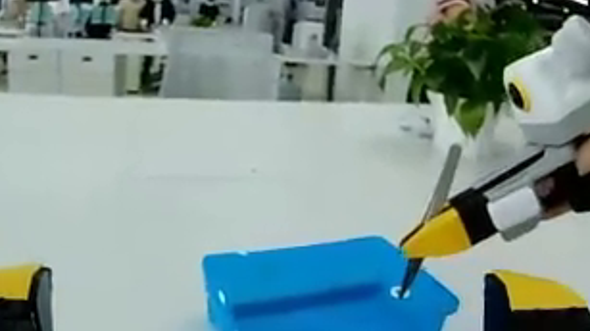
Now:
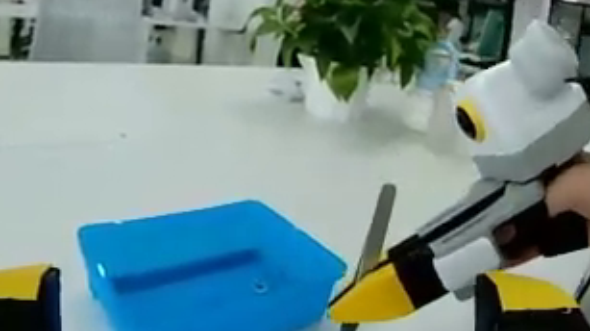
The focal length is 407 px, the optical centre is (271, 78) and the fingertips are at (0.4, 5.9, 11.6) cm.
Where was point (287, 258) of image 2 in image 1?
[404, 293]
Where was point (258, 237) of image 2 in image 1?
[378, 271]
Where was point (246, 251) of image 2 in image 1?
[366, 284]
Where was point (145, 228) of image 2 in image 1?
[267, 258]
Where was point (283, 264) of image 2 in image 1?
[400, 298]
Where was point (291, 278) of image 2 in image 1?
[405, 311]
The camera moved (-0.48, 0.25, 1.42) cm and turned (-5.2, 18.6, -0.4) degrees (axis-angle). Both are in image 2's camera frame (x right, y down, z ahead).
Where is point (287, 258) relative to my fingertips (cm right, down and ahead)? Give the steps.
In image 1: (404, 293)
Lens distortion: too large to triangulate
Depth ≈ 32.0 cm
Right of the camera ≈ 1.3 cm
Down from the camera ≈ 15.2 cm
Offset = (right, down, depth) - fingertips = (1.3, 15.2, 32.0) - (0.4, 5.9, 11.6) = (0.9, 9.3, 20.4) cm
Is that point where the fingertips would close? no
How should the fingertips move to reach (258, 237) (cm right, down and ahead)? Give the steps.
In image 1: (378, 271)
Lens distortion: too large to triangulate
Depth ≈ 35.0 cm
Right of the camera ≈ -1.2 cm
Down from the camera ≈ 14.5 cm
Offset = (right, down, depth) - fingertips = (-1.2, 14.5, 35.0) - (0.4, 5.9, 11.6) = (-1.6, 8.6, 23.4) cm
Is that point where the fingertips would close? no
